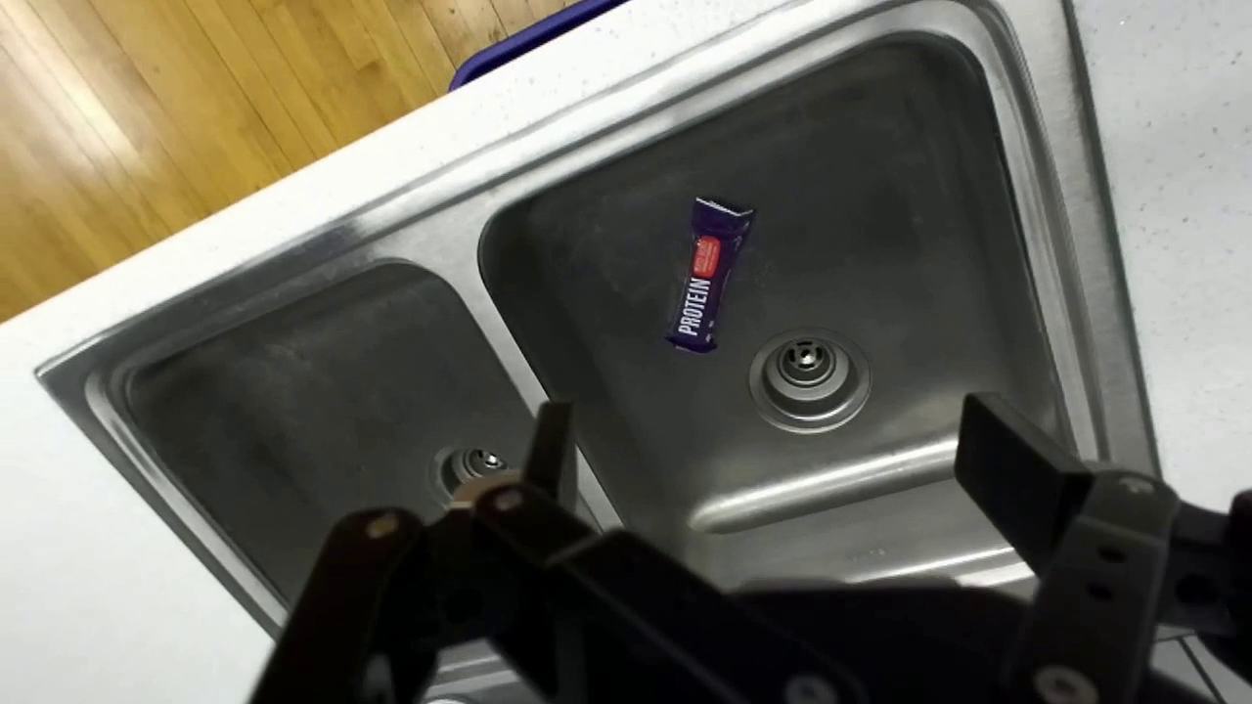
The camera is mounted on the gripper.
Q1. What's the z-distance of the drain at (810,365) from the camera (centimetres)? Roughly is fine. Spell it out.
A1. Sixty-six centimetres

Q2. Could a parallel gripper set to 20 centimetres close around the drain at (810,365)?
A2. Yes

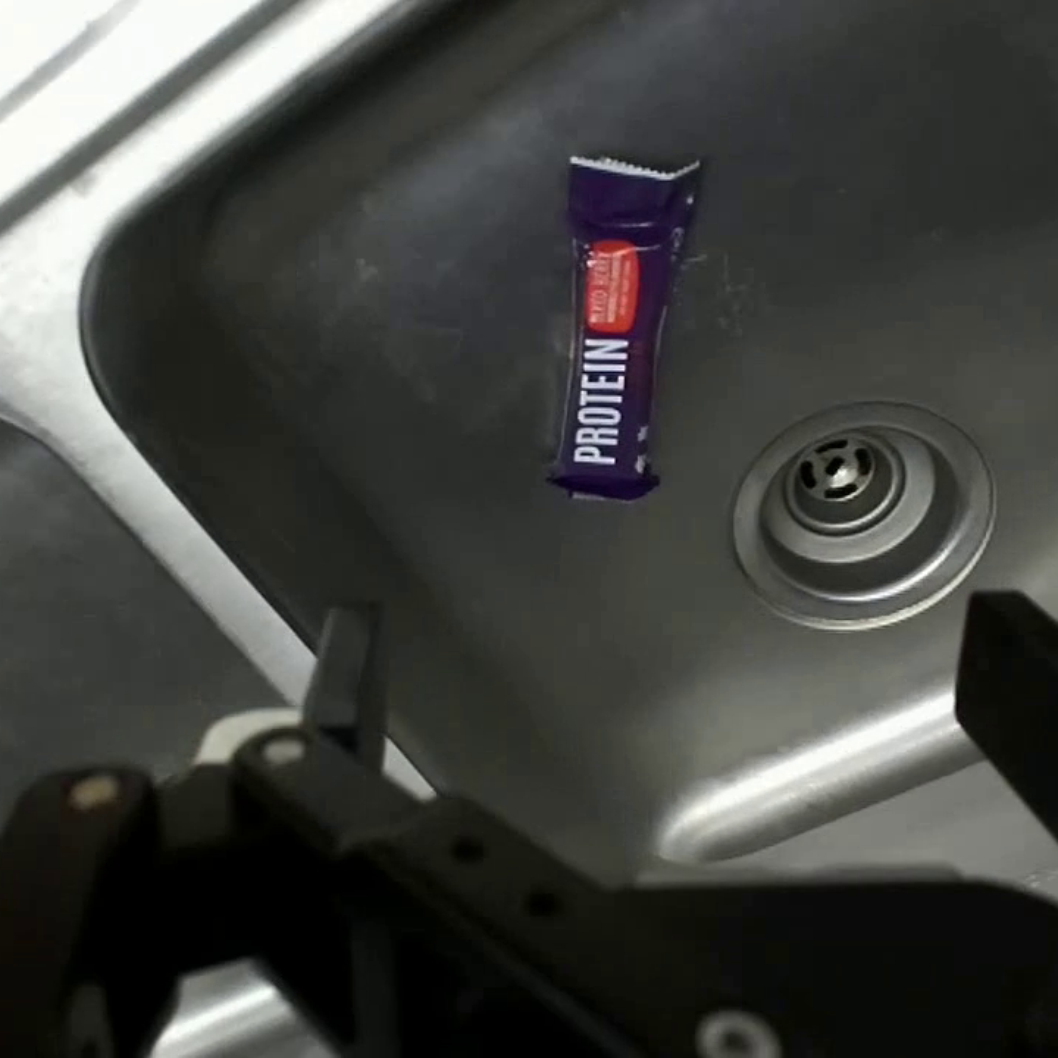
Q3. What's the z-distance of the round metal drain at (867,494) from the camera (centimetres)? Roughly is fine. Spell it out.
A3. Forty-seven centimetres

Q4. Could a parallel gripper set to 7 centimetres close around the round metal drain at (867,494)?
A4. No

